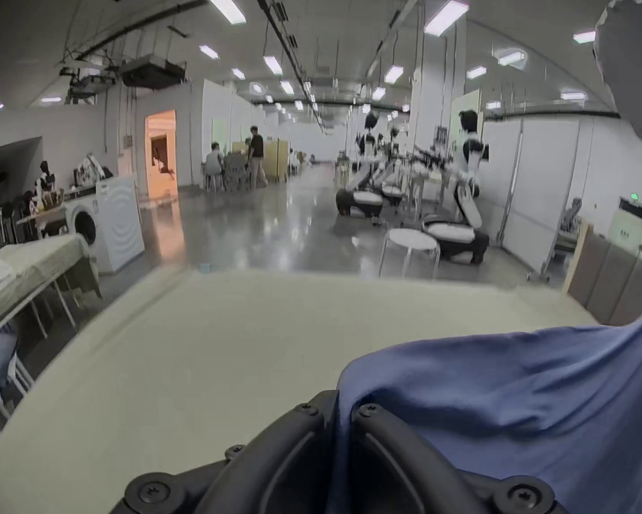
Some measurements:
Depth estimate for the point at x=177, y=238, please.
298 centimeters
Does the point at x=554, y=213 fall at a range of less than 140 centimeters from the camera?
no
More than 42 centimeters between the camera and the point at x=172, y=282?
yes
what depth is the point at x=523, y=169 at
242 centimeters
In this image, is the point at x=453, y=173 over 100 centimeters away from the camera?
yes
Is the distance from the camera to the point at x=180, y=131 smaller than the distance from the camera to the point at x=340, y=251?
no
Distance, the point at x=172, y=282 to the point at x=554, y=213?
327 centimeters
